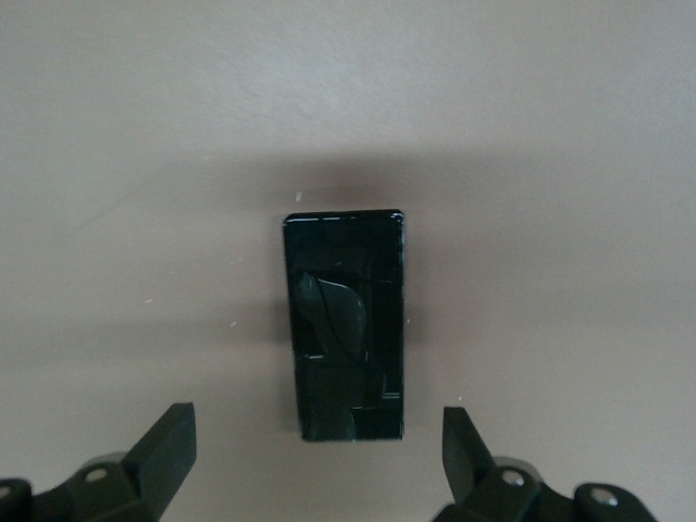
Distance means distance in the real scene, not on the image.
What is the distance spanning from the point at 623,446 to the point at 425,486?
0.149 metres

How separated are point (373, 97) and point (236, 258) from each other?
12.4 centimetres

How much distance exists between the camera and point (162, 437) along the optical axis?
0.125 meters

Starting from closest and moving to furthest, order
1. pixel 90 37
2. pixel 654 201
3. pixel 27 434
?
1. pixel 90 37
2. pixel 654 201
3. pixel 27 434

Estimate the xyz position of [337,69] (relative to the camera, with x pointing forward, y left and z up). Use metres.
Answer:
(0.228, 0.007, 0.106)

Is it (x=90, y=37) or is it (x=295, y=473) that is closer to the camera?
(x=90, y=37)

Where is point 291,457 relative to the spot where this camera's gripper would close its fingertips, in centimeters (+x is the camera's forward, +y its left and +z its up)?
(13.9, 3.2, -8.1)

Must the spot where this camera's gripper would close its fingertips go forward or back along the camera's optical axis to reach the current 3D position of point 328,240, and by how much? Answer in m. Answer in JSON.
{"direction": "forward", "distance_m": 0.080}

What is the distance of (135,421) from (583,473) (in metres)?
0.330

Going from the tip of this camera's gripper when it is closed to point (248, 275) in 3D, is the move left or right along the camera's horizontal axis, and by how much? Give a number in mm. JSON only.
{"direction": "left", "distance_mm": 53}

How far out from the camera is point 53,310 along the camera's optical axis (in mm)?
265

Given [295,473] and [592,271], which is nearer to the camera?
[592,271]

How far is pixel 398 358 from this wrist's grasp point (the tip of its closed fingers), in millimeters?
110

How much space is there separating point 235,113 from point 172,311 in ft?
0.424

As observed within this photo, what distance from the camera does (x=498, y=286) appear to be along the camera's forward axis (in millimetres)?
269

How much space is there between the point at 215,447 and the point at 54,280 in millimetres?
155

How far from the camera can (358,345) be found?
0.861 ft

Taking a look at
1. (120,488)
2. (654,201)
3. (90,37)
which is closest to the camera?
(120,488)

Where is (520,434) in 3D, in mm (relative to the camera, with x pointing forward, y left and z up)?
(303, -123, -124)

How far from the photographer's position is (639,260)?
0.872ft

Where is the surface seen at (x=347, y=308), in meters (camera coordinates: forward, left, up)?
(0.255, 0.002, -0.028)

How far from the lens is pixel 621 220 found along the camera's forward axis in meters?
0.258

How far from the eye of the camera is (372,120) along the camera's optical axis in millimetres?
237

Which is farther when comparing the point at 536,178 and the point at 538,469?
the point at 538,469

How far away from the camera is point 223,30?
0.727 feet

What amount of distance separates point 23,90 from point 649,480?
1.607 feet

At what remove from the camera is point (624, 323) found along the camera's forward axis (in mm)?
278
